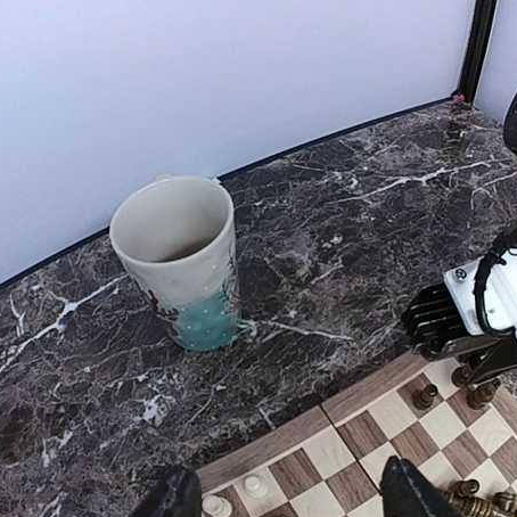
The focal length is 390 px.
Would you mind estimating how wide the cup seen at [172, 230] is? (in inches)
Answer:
around 3.1 inches
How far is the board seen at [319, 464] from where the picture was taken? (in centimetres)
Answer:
around 26.4 centimetres
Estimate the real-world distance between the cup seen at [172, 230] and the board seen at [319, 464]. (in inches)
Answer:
around 8.7 inches
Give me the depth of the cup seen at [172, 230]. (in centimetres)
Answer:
around 32.0 centimetres
